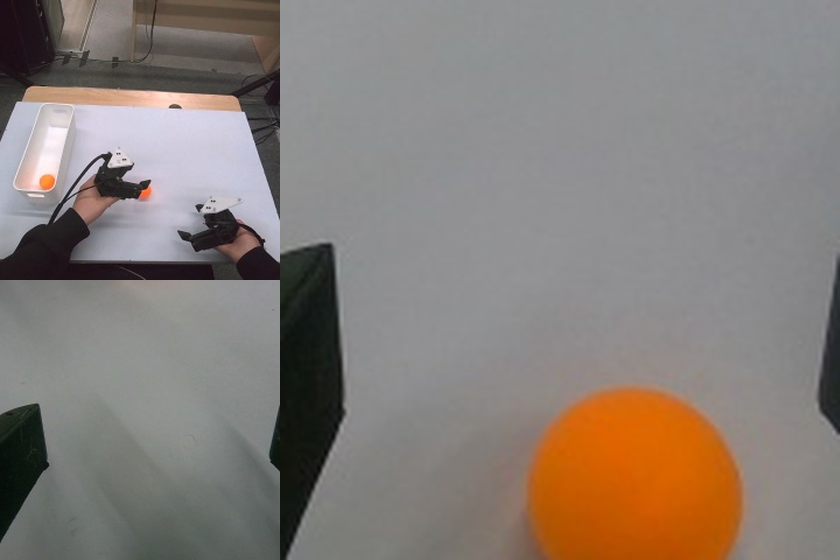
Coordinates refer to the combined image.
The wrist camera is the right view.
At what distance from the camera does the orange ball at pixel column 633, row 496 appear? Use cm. 13.0 centimetres
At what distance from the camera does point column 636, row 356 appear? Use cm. 18.9 centimetres
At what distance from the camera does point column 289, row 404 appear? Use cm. 8.0 centimetres
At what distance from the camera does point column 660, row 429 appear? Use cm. 13.6 centimetres
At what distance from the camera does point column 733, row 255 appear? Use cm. 21.4 centimetres
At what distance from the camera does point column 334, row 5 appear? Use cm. 24.9 centimetres
